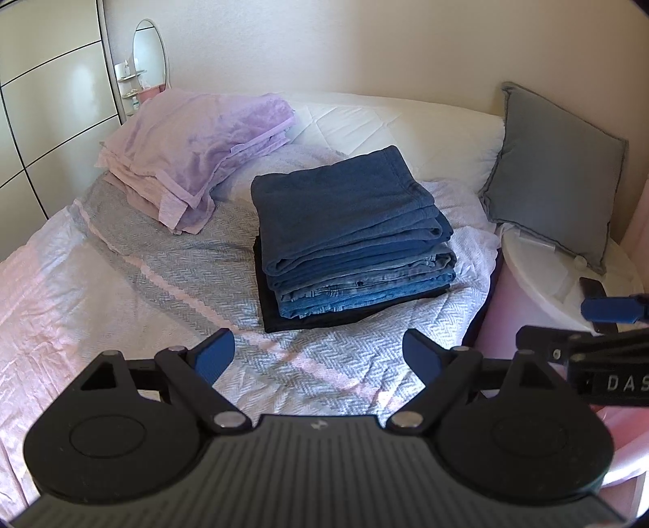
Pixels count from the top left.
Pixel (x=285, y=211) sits 0.465 meters from the camera.
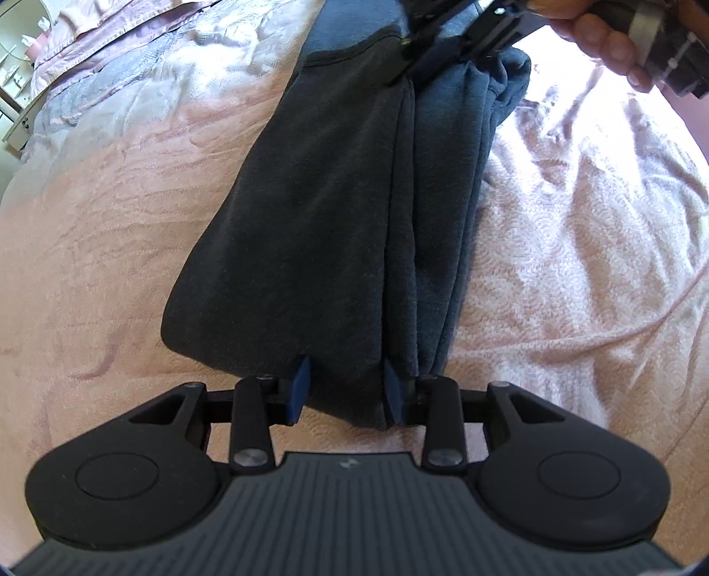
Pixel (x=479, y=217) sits 0.194 meters from the camera.
